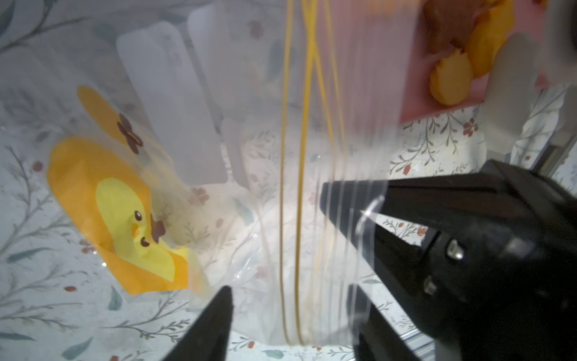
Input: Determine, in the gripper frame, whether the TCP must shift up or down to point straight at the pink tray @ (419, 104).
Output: up
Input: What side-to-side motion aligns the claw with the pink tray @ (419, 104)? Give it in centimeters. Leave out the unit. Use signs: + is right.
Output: +12.2
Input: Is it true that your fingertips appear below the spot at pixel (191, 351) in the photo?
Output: no
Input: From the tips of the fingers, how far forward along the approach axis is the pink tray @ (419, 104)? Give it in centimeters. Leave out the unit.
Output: 13.4
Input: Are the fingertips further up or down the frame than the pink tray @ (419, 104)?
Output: down
